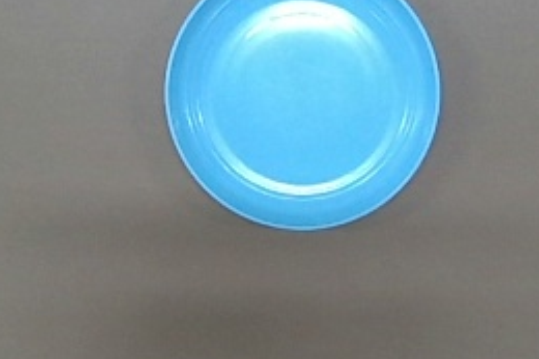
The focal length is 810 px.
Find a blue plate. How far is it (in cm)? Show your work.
Pixel: (303, 73)
Edge pixels: (166, 93), (438, 93)
Span in pixels = 438 − 166 = 272 px
True span ≈ 19.5 cm
Depth = focal length × true span ÷ span in pixels = 810 × 19.5 ÷ 272 = 58.1 cm
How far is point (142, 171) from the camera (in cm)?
60.3
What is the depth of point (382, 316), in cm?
61.4
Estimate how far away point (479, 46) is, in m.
0.591
